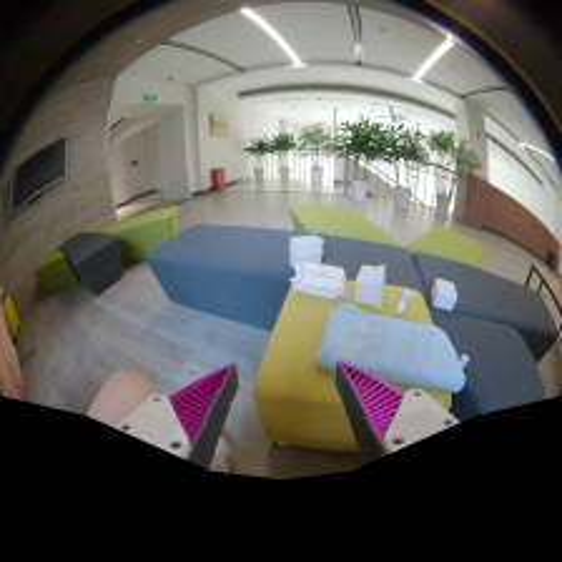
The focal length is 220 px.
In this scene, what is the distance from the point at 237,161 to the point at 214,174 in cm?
129.0

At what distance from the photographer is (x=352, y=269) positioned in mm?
825

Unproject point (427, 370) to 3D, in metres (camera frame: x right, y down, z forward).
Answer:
(0.296, 0.181, 0.342)

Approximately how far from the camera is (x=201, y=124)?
4.06 metres

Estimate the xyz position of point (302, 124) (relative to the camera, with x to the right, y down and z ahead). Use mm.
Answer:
(688, -5147, 5858)

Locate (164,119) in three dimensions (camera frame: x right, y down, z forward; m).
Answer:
(-2.958, -4.075, 3.732)

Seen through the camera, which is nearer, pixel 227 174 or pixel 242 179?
pixel 227 174

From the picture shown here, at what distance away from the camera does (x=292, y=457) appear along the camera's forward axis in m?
0.50

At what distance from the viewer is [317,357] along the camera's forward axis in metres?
0.40

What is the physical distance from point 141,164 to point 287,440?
342.44 inches

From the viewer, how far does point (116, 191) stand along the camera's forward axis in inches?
214.28

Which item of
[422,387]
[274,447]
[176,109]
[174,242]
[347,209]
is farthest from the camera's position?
[176,109]

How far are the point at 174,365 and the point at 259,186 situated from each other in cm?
546.4

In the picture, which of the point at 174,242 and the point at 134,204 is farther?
the point at 134,204

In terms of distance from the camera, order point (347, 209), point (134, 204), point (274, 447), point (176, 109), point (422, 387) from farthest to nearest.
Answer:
1. point (134, 204)
2. point (176, 109)
3. point (347, 209)
4. point (274, 447)
5. point (422, 387)

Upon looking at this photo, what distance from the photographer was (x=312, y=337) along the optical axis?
485mm

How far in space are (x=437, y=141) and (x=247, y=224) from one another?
3982 millimetres

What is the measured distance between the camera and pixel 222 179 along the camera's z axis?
5.15 meters

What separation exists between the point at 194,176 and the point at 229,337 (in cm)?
491.0

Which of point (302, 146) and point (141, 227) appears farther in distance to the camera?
point (302, 146)

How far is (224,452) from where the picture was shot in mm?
467

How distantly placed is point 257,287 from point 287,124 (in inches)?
289.78

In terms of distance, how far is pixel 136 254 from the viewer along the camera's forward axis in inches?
69.07
